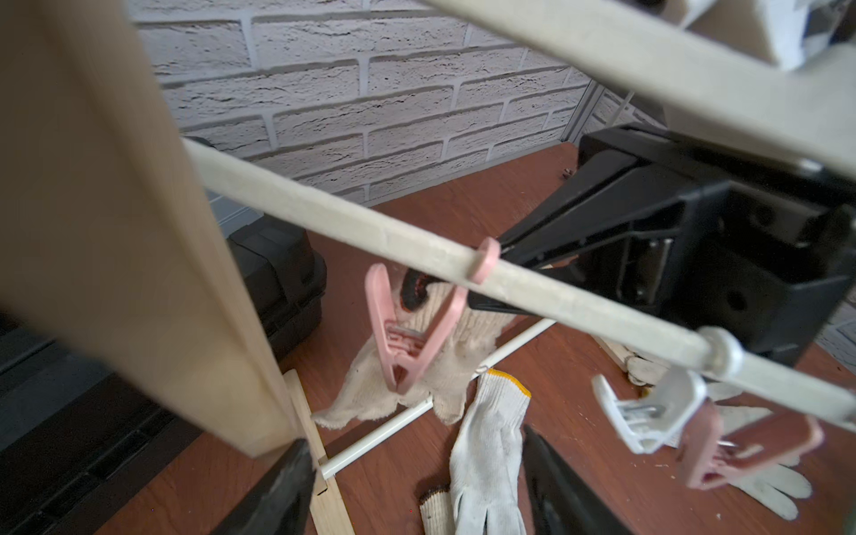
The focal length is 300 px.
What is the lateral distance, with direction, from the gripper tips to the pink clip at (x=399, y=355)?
Estimate: 0.3in left.

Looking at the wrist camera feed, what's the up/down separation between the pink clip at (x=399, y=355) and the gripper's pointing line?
Offset is 0.4in up.

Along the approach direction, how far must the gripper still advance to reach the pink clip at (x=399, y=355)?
About 1.1in, forward only.

